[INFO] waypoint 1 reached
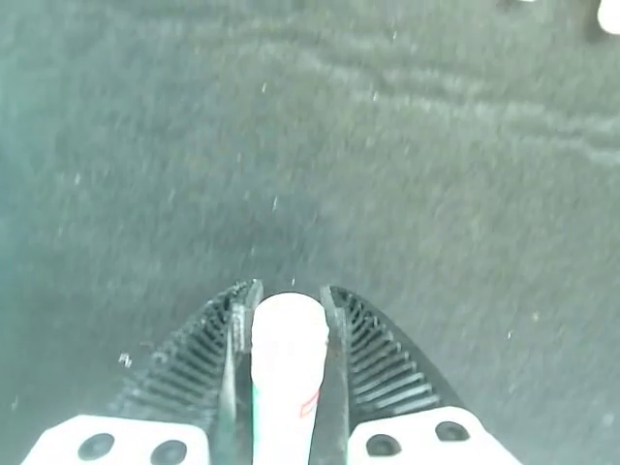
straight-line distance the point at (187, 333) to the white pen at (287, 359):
1in.
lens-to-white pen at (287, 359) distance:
4in.
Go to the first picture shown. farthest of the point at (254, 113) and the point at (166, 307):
The point at (166, 307).
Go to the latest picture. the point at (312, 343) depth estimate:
4in.
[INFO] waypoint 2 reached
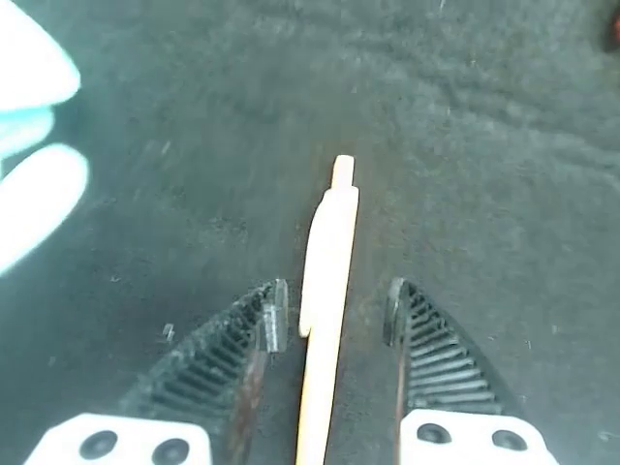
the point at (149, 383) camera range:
4in.
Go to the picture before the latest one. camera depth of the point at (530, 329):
6in.
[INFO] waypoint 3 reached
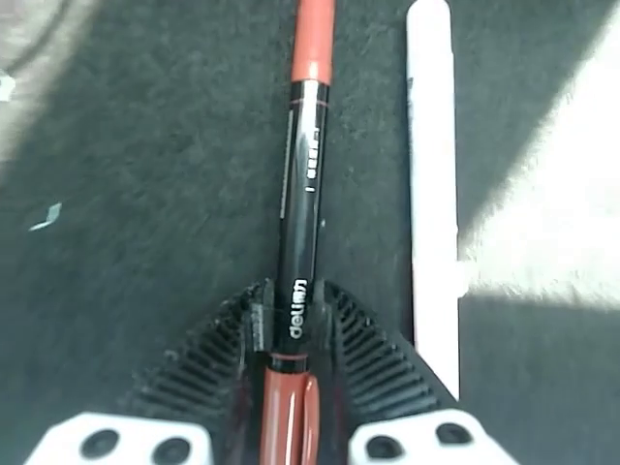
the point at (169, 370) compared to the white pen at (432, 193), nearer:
The point at (169, 370).
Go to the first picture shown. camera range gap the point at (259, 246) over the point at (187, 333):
2in.
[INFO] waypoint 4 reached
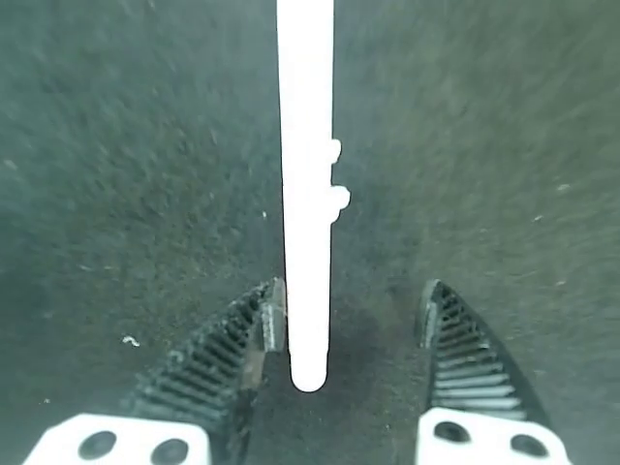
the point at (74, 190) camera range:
6in.
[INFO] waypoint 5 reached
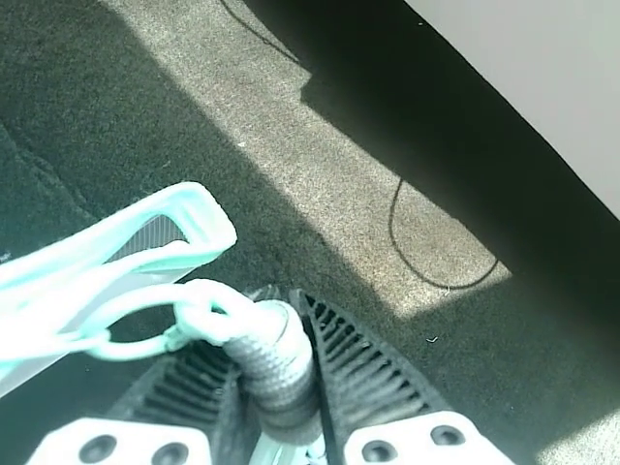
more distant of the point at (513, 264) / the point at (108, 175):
The point at (513, 264).
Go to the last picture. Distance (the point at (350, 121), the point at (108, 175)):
7in.
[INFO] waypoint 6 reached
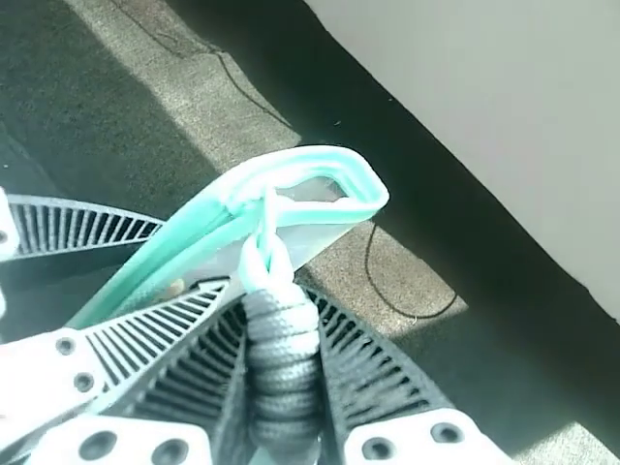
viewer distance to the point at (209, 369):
4in.
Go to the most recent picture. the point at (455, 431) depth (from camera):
3in.
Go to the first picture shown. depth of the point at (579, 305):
6in.
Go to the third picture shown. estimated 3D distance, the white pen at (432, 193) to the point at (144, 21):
4in.
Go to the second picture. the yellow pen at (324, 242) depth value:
6in.
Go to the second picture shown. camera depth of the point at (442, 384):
4in.
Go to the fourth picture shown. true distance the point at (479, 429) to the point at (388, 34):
4in.
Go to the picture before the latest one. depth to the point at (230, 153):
13in.
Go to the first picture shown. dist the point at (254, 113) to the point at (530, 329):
5in.
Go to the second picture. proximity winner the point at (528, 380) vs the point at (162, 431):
The point at (162, 431).
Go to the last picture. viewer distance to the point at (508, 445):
15in.
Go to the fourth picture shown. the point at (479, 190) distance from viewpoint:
5in.
